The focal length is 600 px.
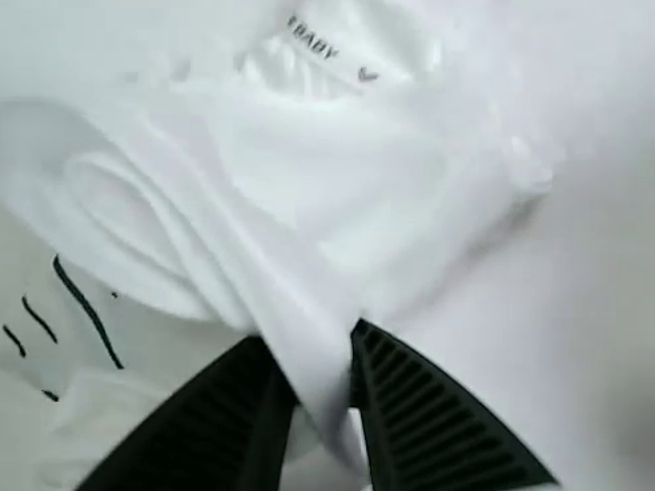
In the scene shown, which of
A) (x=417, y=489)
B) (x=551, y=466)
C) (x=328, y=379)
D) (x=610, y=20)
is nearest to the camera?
(x=417, y=489)

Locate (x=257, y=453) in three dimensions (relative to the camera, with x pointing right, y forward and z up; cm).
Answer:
(-1.1, 10.0, -3.4)

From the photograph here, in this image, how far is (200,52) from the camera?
0.652 feet

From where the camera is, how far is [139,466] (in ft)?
0.31

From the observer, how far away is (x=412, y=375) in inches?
4.67

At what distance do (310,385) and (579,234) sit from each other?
12.1cm

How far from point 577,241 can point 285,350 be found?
0.12m

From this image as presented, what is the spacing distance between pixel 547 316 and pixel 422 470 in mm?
137

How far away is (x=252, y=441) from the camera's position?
0.334ft

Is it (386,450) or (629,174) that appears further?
(629,174)

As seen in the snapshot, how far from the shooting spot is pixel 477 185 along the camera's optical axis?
0.20 meters

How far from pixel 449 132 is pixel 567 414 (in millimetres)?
116

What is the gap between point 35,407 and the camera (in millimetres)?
243

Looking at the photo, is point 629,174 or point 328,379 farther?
point 629,174

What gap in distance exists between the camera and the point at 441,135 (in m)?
0.20

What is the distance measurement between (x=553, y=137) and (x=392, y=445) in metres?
0.14

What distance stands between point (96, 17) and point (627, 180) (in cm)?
18.2

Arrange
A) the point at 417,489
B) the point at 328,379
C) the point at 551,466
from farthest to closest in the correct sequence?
the point at 551,466 → the point at 328,379 → the point at 417,489

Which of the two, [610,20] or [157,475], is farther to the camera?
[610,20]

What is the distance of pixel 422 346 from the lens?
222 mm

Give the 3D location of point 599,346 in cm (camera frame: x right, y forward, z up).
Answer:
(9.9, 21.5, -3.7)

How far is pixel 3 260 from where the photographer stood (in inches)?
8.91

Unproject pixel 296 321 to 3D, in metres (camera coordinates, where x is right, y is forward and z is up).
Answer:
(-0.007, 0.136, -0.017)
